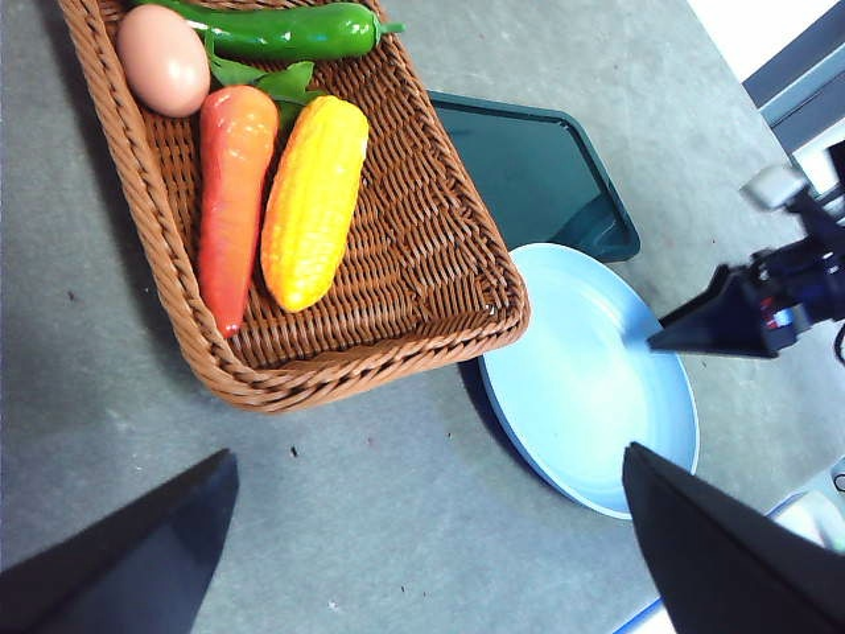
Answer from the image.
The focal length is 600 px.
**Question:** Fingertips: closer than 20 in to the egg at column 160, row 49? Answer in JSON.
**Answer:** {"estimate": true}

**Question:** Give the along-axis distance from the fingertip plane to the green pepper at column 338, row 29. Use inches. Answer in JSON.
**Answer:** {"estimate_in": 12.1}

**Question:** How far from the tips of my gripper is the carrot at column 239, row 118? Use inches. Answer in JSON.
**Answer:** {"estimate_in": 9.9}

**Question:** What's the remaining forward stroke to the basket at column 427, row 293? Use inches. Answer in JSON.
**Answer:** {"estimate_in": 9.8}

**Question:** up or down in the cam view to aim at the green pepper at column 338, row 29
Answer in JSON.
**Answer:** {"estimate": "up"}

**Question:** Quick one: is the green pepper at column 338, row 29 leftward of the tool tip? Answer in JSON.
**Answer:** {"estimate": true}

